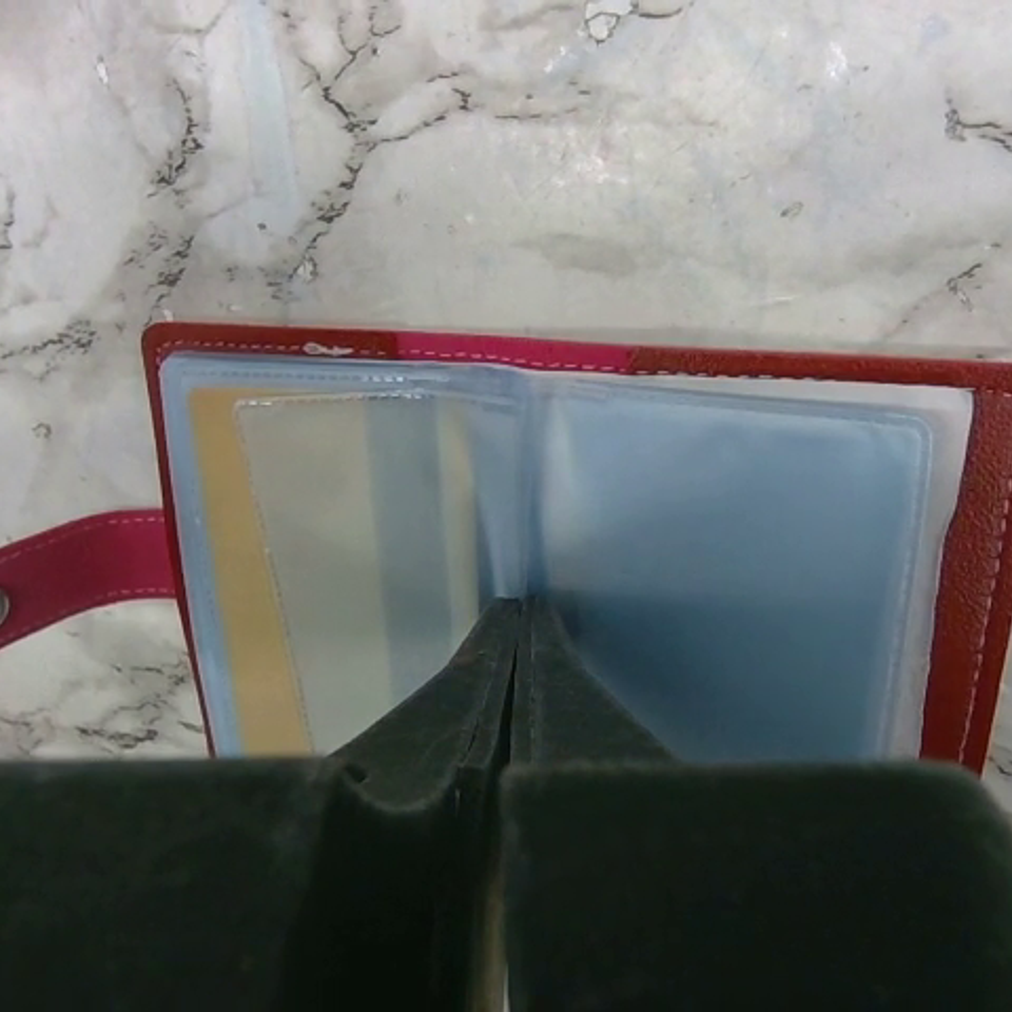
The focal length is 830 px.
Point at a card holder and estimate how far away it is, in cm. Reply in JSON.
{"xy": [764, 570], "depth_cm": 13.0}
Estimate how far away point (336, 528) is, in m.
0.15
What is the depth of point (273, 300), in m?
0.15
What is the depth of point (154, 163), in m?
0.15
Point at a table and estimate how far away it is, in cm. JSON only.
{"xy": [722, 192], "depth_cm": 11.9}
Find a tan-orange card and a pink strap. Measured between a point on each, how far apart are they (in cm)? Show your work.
Tan-orange card: pixel (268, 633), depth ≈ 16.6 cm
Pink strap: pixel (39, 591), depth ≈ 16.1 cm
Gap in the image plane ≈ 4.5 cm
Depth gap = 16.6 − 16.1 = 0.5 cm
Total distance = √(gap in the image plane² + depth gap²) = √(4.5² + 0.5²) = 4.5 cm
